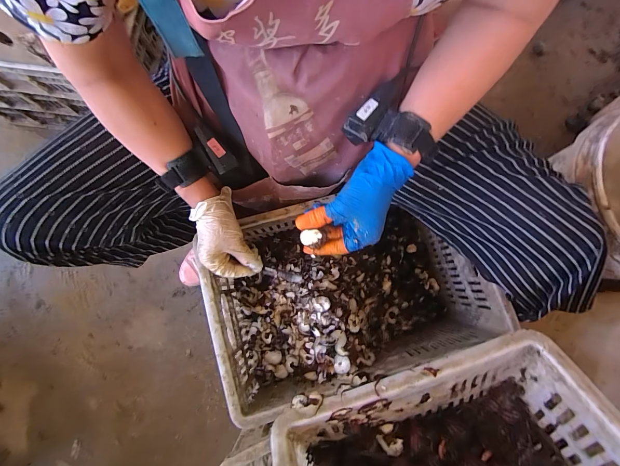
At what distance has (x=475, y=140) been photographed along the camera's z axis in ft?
1.250

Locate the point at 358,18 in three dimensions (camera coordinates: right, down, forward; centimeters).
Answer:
(3.6, -16.0, 21.7)

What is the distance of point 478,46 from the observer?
0.277 m

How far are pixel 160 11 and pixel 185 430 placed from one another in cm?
80.3

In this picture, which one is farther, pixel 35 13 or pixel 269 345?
pixel 269 345

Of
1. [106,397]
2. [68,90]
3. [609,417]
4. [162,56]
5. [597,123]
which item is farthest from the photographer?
[106,397]

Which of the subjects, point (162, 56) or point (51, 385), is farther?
point (51, 385)

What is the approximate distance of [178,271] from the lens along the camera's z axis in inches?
28.92

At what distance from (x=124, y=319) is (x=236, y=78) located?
2.269 feet

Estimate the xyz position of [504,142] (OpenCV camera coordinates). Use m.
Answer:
(0.257, -0.119, 0.381)

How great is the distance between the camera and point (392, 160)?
0.995ft

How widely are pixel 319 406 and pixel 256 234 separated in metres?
0.313

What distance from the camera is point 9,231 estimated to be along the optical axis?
1.134 ft

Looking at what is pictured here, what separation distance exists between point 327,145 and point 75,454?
91.6 centimetres

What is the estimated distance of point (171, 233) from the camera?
49.7 cm

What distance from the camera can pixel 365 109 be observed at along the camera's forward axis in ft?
1.047

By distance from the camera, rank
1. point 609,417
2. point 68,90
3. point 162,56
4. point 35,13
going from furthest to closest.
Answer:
point 68,90
point 162,56
point 609,417
point 35,13

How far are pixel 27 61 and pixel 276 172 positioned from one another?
49.9 centimetres

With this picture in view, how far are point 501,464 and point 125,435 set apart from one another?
2.489ft

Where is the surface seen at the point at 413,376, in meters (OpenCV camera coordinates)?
(0.124, 0.171, 0.347)

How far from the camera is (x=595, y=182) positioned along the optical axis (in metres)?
0.445

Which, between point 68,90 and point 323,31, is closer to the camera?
point 323,31

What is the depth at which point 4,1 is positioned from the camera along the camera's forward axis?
0.745 ft
